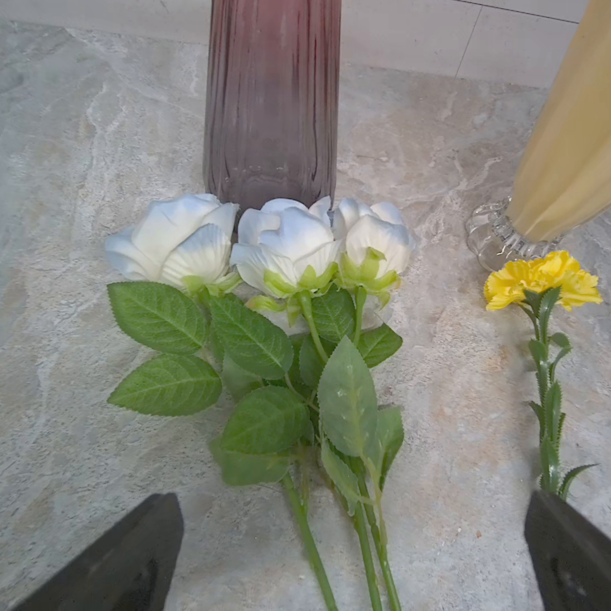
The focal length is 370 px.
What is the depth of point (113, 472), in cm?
19.7
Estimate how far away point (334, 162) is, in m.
0.261
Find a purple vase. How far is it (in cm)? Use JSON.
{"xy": [275, 13], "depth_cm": 18.9}
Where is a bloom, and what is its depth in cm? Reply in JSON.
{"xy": [546, 272], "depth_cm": 26.0}
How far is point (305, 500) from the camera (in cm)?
20.2
